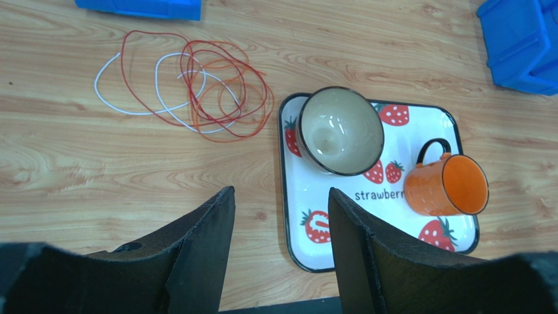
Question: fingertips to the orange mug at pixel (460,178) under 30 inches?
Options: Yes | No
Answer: Yes

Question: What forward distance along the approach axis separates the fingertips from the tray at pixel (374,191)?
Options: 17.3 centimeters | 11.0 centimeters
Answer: 17.3 centimeters

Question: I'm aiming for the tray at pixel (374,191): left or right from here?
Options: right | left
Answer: right

